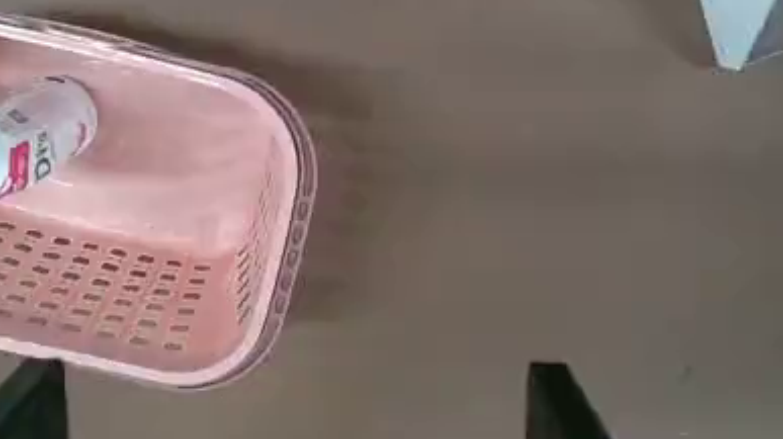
(1) How far to the left or right of where the gripper is pointing is the bottle? Roughly is fine.
Solution: Left: 0.19 meters.
(2) Find the distance between the bottle and the camera. Roughly is fine.
Solution: 0.46 meters.
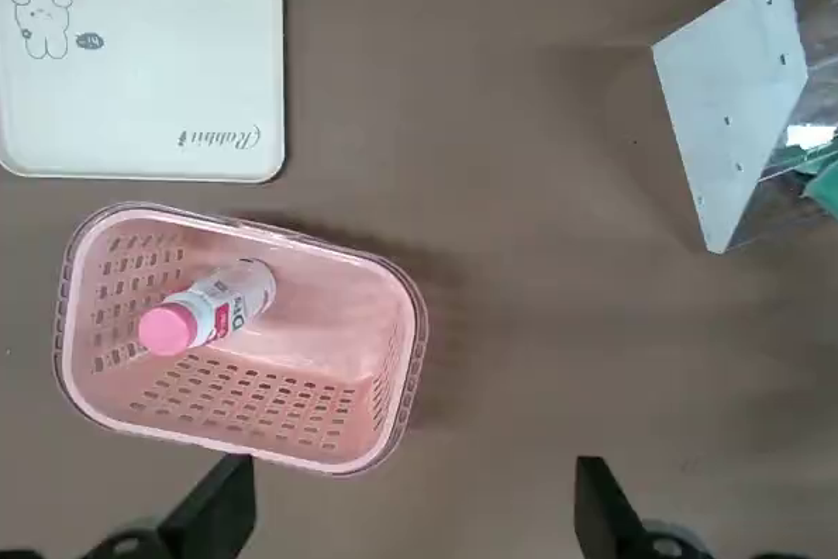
(3) How far to the left or right of where the gripper is pointing is the bottle? Roughly is fine.
Solution: Left: 0.19 meters.
(4) Find the distance between the bottle and the camera. Roughly is fine.
Solution: 0.43 meters.
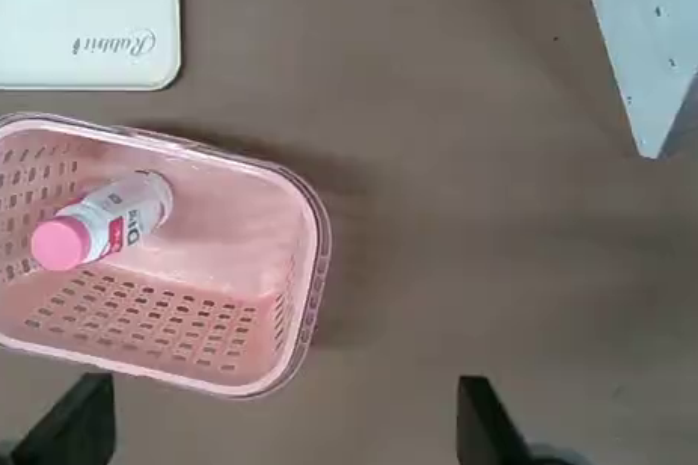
(5) How far to the left or right of where the gripper is pointing is the bottle? Roughly is fine.
Solution: Left: 0.16 meters.
(6) Find the distance between the bottle and the camera. Roughly is fine.
Solution: 0.49 meters.
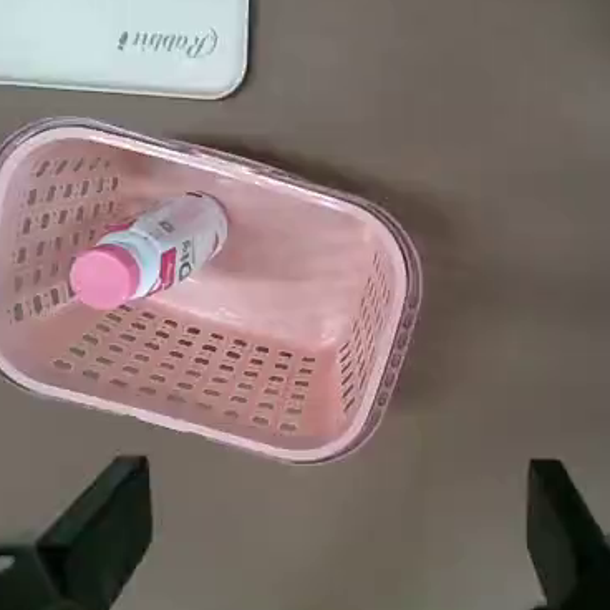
(7) How far to the left or right of where the gripper is pointing is the pink basket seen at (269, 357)? Roughly is fine.
Solution: Left: 0.10 meters.
(8) Find the distance between the pink basket and the camera. Roughly is fine.
Solution: 0.59 meters.
